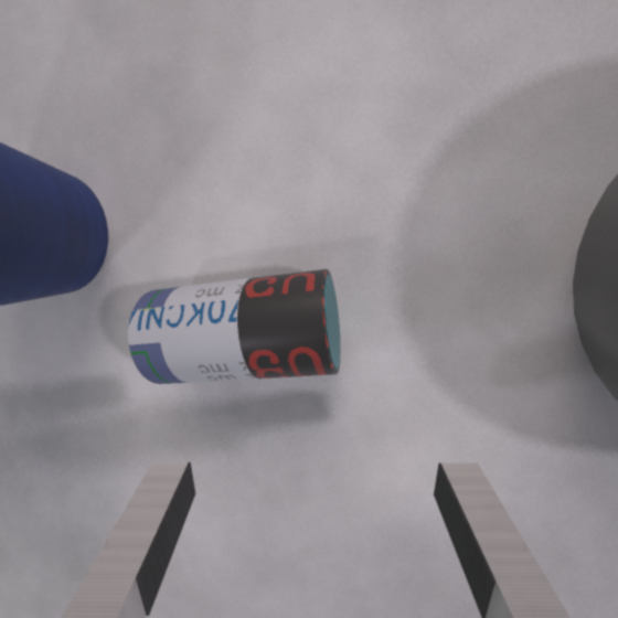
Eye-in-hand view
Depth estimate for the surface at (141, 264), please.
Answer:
Somewhere near 5.3 inches.
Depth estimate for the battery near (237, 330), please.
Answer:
Somewhere near 3.7 inches.
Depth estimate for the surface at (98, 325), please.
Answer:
Somewhere near 5.5 inches.
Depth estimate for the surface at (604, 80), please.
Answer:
Somewhere near 3.8 inches.
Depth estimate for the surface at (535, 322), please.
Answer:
Somewhere near 4.2 inches.
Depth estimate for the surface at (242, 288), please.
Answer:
Somewhere near 3.9 inches.
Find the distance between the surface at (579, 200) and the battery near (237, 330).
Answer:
Estimated: 4.4 inches.
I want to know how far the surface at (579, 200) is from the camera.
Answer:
The surface at (579, 200) sits about 4.0 inches away.
